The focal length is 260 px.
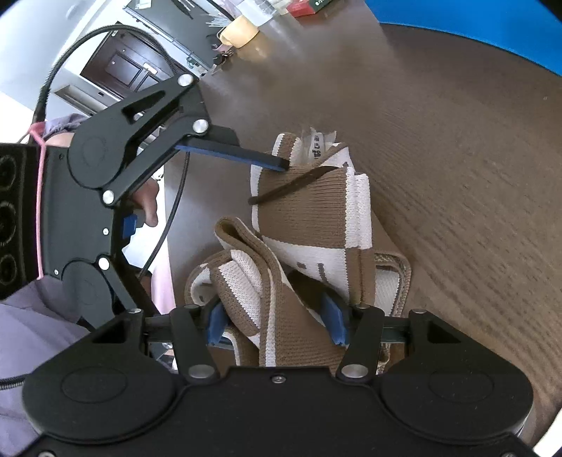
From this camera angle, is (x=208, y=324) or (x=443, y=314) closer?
(x=208, y=324)

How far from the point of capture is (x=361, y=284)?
0.365 feet

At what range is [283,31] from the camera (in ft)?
1.59

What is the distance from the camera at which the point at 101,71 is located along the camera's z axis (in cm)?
282.3

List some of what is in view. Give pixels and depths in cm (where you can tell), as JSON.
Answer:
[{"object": "bench", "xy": [457, 158], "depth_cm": 14.7}, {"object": "shopping bag", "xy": [316, 225]}]

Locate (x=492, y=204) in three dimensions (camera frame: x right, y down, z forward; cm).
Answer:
(13.5, -1.7, 12.1)

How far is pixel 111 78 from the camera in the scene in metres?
2.98

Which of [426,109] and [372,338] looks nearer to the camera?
[372,338]

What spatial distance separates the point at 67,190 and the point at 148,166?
6.1 cm

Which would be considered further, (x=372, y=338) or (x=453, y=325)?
(x=453, y=325)

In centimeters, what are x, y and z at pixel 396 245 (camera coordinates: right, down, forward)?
(8.0, 1.0, 16.0)

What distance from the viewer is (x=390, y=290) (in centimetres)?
14.5

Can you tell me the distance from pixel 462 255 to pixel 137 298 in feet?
0.67

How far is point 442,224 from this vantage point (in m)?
0.14

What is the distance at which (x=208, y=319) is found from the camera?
0.312 ft

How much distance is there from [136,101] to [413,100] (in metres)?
0.22

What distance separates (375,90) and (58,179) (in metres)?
0.28

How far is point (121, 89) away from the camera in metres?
3.18
